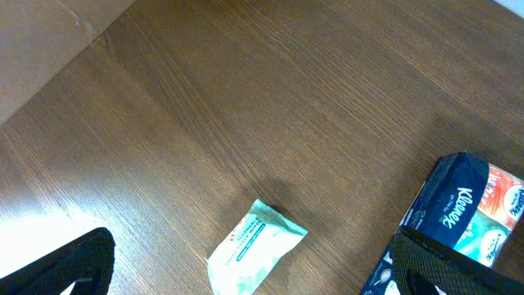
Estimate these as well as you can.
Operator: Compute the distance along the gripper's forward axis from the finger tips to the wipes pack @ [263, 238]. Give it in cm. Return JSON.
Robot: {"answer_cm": 14.5}
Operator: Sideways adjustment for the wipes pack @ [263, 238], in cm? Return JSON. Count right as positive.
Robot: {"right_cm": 0.1}
